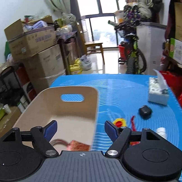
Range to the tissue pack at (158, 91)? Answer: 14.3 in
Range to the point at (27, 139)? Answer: 2.8 in
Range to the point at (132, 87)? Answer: 19.3 in
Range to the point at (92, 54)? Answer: 103.1 in
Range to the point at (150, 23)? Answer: 38.8 in
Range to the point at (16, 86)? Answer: 37.8 in
